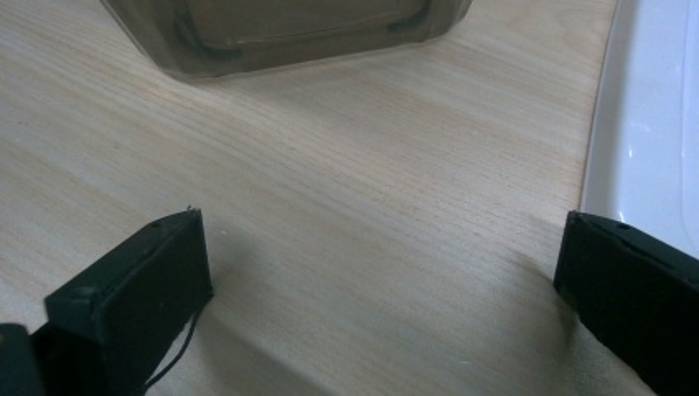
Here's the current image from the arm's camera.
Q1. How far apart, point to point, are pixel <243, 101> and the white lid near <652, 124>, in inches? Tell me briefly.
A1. Pixel <243, 101> and the white lid near <652, 124> are 5.3 inches apart.

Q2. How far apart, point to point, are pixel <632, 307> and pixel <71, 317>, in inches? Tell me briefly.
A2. Pixel <632, 307> and pixel <71, 317> are 3.7 inches apart.

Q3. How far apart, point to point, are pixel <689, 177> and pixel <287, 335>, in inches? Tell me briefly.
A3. Pixel <689, 177> and pixel <287, 335> are 4.9 inches apart.

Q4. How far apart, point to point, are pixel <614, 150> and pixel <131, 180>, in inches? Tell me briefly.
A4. Pixel <614, 150> and pixel <131, 180> are 6.0 inches apart.

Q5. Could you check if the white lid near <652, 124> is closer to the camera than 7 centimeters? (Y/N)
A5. N

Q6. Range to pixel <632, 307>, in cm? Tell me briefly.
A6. The estimated depth of pixel <632, 307> from the camera is 6.6 centimeters.

